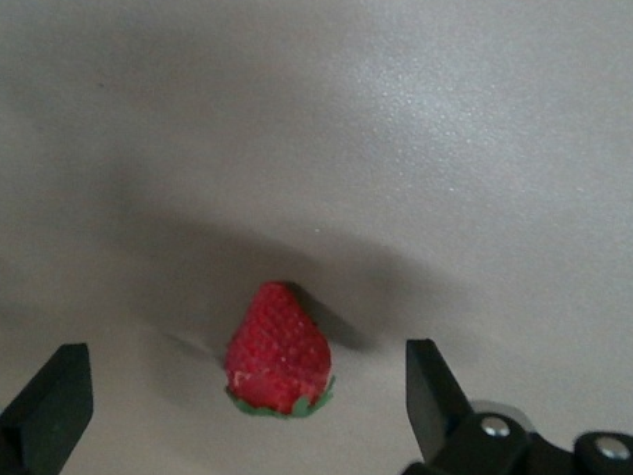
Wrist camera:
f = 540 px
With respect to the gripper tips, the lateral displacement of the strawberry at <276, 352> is 0.3 inches to the right.
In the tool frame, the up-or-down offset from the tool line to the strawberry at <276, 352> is 0.3 inches up.
